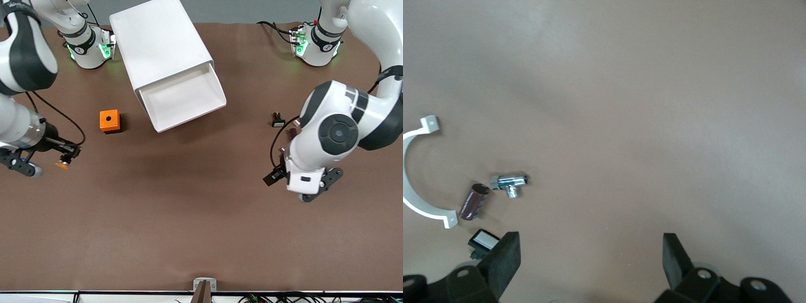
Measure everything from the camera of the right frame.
The metal fitting located at (511,183) and the brown cylinder located at (473,201), which one is more close to the robot fingers? Tell me briefly.
The metal fitting is the closer one.
